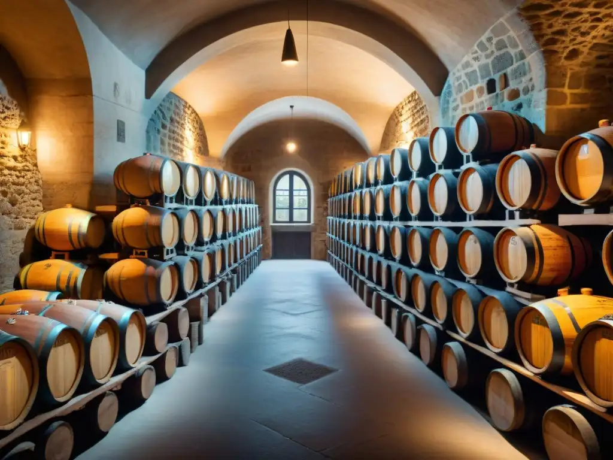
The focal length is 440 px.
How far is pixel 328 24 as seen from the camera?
6.50 meters

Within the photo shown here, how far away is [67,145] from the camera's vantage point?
481cm

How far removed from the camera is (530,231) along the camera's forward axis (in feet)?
8.96

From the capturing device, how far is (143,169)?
13.4 ft

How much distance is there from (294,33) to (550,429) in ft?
21.6

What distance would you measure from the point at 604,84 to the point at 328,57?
17.8ft

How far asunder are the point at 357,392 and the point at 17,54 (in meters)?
4.72

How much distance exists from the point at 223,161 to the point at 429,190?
9054 mm

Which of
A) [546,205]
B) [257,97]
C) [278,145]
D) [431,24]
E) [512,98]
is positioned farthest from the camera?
[278,145]

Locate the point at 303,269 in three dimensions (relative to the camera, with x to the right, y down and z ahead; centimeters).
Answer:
(-9, 105, 1181)

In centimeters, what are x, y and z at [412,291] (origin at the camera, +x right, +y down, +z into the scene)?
(111, 64, 461)

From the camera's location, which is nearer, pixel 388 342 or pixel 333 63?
pixel 388 342

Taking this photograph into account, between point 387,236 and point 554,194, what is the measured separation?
2997 millimetres

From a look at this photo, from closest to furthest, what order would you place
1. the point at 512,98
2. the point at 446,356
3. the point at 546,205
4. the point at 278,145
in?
the point at 546,205, the point at 446,356, the point at 512,98, the point at 278,145

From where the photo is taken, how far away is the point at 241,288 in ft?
28.4

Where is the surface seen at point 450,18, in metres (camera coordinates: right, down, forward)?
(1.62, -2.38, 4.99)

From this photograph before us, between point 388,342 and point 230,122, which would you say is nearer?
point 388,342

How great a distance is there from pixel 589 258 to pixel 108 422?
314cm

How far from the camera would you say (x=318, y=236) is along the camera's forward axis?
14195 millimetres

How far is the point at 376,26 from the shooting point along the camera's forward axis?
21.0 ft

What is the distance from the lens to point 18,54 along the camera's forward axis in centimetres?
458

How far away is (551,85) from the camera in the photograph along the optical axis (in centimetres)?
380

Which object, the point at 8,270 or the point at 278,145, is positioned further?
the point at 278,145
